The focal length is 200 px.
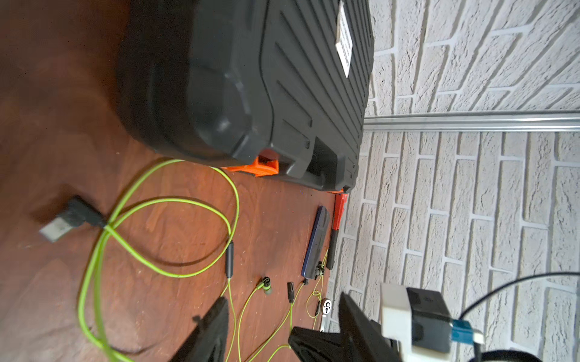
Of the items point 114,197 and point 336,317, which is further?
point 336,317

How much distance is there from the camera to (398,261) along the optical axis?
1.953 ft

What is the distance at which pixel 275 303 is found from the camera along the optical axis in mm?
319

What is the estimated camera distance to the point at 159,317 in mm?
156

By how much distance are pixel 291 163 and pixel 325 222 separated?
33.8 cm

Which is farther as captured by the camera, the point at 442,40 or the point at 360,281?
the point at 360,281

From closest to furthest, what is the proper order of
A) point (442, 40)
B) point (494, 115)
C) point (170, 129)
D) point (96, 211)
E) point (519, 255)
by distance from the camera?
point (170, 129)
point (96, 211)
point (442, 40)
point (519, 255)
point (494, 115)

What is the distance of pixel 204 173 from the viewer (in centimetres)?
17.7

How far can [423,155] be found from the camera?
2.008 feet

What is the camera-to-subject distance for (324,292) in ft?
1.896

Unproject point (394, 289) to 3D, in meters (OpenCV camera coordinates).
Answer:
(0.096, 0.086, 0.179)

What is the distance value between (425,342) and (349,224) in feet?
1.738

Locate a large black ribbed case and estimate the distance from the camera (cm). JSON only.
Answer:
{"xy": [267, 78], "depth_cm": 11.4}

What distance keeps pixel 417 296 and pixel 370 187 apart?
530mm

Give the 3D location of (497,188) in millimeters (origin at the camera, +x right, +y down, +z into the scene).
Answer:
(546, 5, 520)

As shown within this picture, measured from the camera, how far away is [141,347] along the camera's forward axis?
0.146m

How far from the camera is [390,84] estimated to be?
1.686ft

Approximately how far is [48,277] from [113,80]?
104mm
